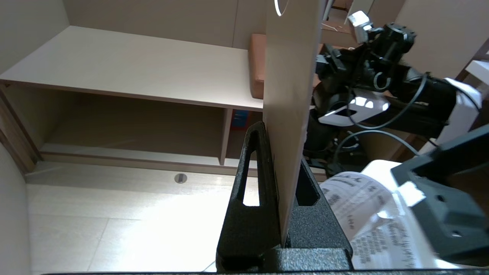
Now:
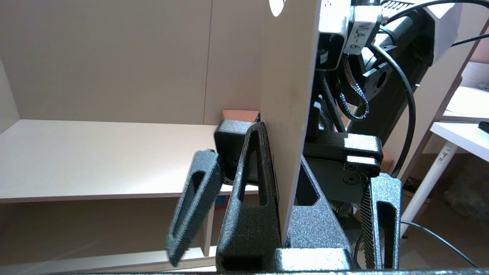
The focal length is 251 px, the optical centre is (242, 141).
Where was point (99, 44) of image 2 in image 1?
out of view
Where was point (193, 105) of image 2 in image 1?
[223, 26]
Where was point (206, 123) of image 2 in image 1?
[235, 46]
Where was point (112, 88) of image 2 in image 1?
[148, 0]
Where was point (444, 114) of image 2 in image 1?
[487, 53]
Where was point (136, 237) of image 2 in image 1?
[166, 142]
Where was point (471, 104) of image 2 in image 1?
out of view
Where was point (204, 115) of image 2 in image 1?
[233, 38]
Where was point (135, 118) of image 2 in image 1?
[169, 34]
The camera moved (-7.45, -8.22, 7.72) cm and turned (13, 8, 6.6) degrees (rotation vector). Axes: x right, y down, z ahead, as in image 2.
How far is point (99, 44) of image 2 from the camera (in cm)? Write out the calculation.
Match in image 1: out of view, so can't triangulate
Depth by eye: about 93.5 cm
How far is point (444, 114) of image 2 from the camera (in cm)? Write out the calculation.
Match in image 1: (487, 53)
Lens distortion: too large to triangulate
Depth by eye: about 94.4 cm
